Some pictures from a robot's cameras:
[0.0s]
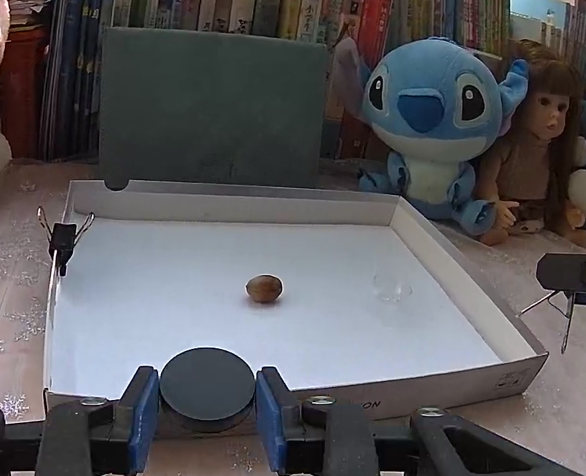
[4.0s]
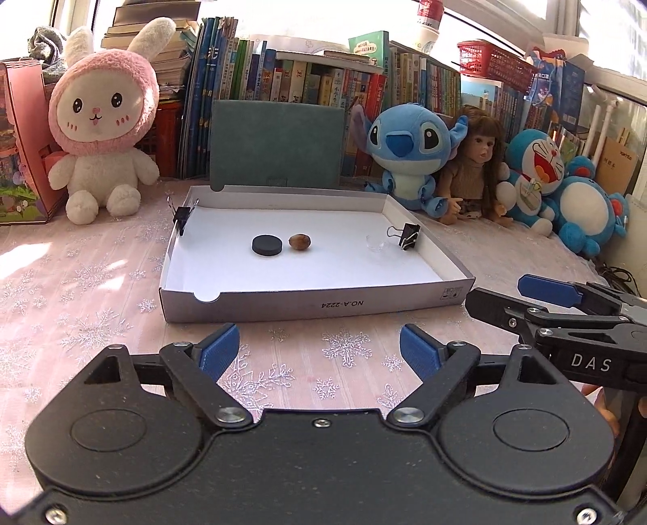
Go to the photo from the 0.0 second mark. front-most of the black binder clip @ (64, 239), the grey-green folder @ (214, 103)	black binder clip
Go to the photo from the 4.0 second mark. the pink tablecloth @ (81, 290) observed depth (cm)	21.8
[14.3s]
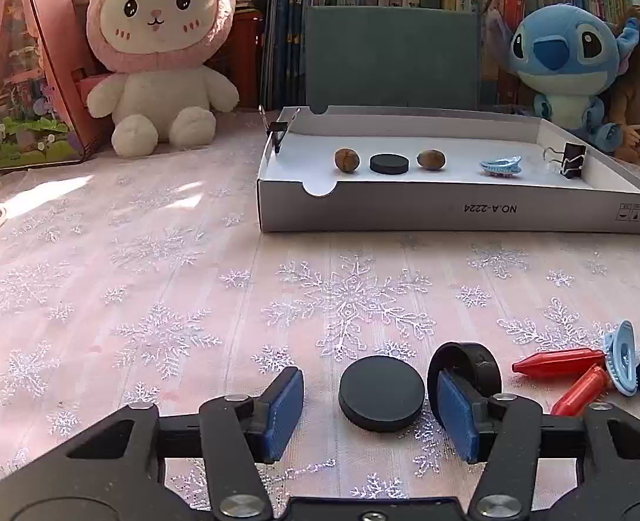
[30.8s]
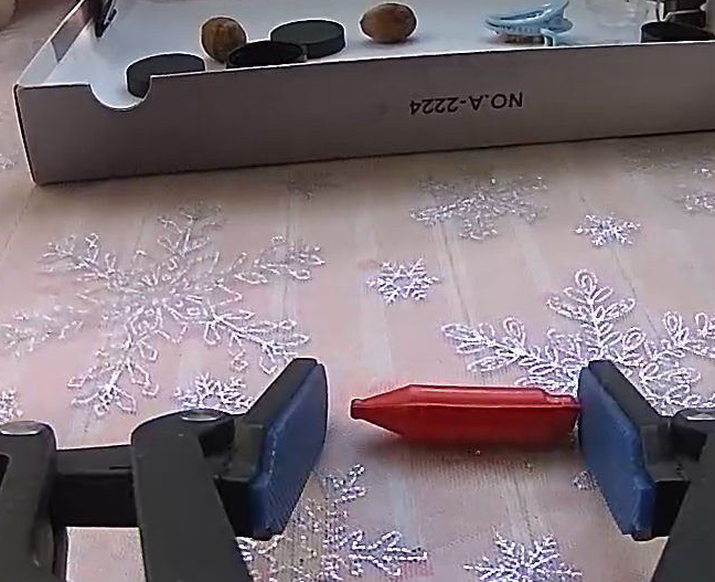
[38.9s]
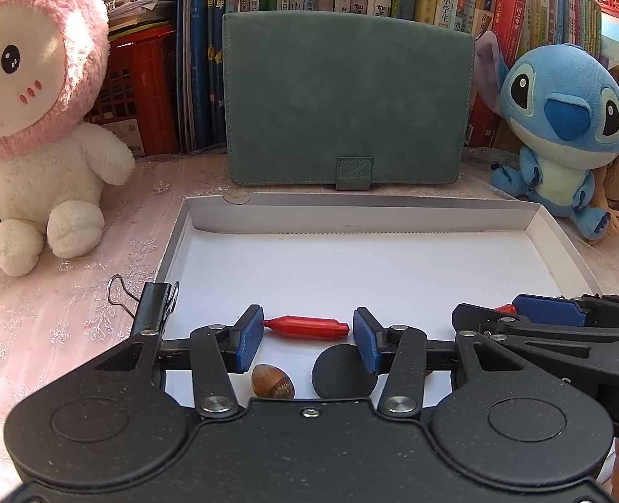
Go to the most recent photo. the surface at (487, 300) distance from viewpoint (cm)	19.1
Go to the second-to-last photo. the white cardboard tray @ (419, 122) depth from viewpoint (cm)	26.2
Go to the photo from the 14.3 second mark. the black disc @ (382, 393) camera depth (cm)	15.6
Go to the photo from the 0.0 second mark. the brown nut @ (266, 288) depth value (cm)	33.1
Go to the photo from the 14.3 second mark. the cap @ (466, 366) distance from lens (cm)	13.2
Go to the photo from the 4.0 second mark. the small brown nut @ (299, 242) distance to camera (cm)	33.6
